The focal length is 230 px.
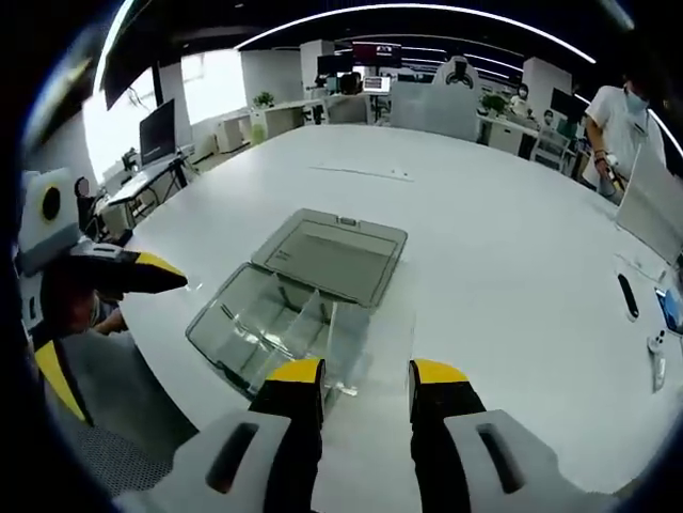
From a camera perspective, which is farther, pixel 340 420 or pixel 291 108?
pixel 291 108

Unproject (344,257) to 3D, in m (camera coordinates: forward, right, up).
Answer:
(0.267, -0.017, 0.005)

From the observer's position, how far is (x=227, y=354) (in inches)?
8.16

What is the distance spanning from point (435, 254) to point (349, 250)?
127 millimetres

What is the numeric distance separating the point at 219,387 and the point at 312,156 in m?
0.660

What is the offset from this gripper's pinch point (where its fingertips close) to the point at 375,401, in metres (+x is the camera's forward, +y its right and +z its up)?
(0.049, 0.003, -0.072)

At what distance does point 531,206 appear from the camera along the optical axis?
427mm

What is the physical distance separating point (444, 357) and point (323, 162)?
575 millimetres

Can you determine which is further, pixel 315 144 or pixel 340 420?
pixel 315 144

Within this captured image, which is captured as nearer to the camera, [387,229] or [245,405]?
[245,405]

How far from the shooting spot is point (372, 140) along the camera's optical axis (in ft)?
2.546

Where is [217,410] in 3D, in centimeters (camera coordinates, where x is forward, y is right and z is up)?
(15.8, -14.6, -15.3)

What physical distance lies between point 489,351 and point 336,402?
6.58 inches

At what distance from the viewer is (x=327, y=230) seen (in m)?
0.304

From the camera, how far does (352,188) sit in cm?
46.7

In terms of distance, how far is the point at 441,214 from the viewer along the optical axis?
0.389 meters

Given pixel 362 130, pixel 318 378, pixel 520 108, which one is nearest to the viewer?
pixel 318 378

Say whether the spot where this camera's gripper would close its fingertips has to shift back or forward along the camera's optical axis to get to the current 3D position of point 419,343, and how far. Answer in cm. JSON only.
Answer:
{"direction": "forward", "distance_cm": 9.0}

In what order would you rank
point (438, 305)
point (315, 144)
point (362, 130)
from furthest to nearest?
point (362, 130), point (315, 144), point (438, 305)

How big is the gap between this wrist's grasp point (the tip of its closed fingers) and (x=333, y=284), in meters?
0.115

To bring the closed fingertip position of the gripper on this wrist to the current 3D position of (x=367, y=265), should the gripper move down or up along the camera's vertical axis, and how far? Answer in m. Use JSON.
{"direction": "up", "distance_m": 0.051}

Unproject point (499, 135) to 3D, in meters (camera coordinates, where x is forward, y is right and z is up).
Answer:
(1.970, 1.664, 1.489)

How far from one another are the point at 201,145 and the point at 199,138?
179 mm

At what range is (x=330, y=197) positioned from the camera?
0.444m

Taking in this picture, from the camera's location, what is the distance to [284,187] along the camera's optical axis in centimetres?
49.3

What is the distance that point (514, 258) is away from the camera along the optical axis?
30.2cm

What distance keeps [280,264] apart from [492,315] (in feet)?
0.870
